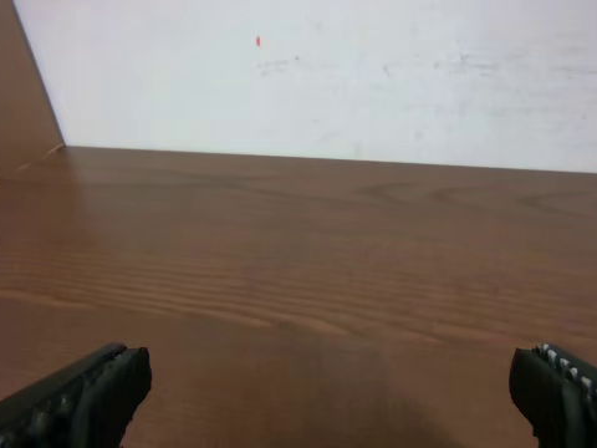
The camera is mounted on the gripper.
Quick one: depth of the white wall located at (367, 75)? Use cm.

It's about 54.9 cm away.

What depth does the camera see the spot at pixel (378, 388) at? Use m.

0.277 m, roughly.

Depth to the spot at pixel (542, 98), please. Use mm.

Close to 516 mm.

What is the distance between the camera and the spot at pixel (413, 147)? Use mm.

I'd estimate 586 mm.

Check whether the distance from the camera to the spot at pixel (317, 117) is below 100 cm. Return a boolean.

True

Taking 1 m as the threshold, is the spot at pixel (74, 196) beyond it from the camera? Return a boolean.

False

